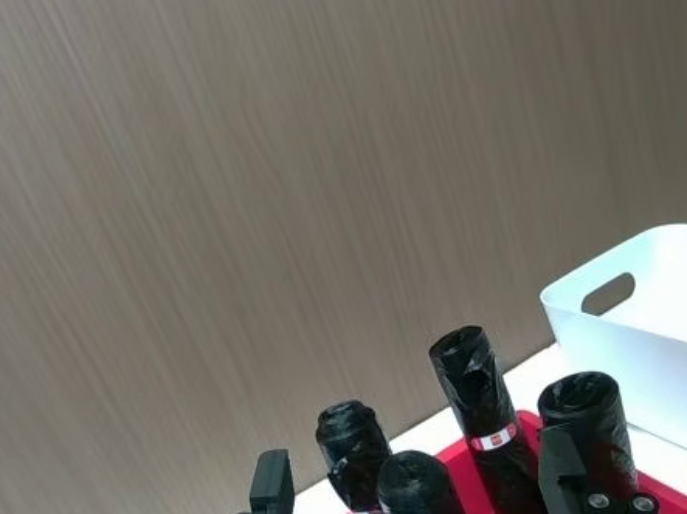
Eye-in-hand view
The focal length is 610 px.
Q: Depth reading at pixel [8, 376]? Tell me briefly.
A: Pixel [8, 376] is at a depth of 0.489 metres.
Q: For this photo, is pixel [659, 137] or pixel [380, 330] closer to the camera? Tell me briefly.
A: Checking pixel [659, 137] against pixel [380, 330], the one with less depth is pixel [380, 330].
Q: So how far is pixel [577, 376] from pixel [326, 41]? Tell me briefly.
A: Pixel [577, 376] and pixel [326, 41] sit about 0.367 metres from each other.
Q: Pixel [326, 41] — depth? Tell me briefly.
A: The range from the camera to pixel [326, 41] is 0.548 metres.
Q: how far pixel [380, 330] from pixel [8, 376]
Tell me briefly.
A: The real-world distance between pixel [380, 330] and pixel [8, 376] is approximately 0.320 metres.
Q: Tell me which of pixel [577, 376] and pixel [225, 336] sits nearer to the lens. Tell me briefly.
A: In the comparison between pixel [577, 376] and pixel [225, 336], the closer to the camera is pixel [577, 376].
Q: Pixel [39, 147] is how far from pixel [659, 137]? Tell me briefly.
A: The straight-line distance between pixel [659, 137] and pixel [39, 147] is 0.650 metres.
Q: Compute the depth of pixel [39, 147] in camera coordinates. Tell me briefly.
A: The distance between the lens and pixel [39, 147] is 0.479 metres.
